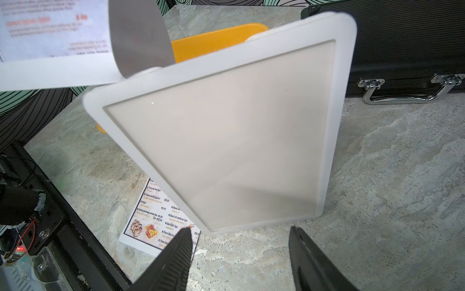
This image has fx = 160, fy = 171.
Which way should the DIM SUM INN menu at 157,219 be pushed to move it toward the middle of the photo, left or right?
A) right
B) left
A) right

The DIM SUM INN menu at 157,219 lands on which side, left or right, if the image is flipped top-to-bottom?
A) left
B) right
A) left

